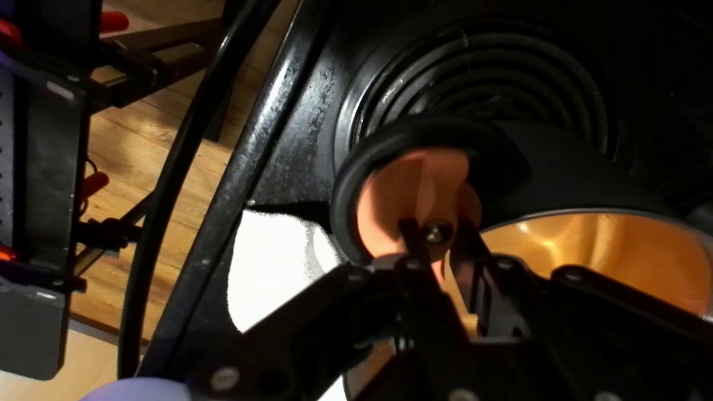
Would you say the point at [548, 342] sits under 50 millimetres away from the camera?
no

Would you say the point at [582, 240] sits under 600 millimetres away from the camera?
yes

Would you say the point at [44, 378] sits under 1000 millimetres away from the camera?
yes

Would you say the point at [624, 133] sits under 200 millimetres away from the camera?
no

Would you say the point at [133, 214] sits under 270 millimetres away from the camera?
no

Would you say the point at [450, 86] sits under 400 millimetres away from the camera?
yes

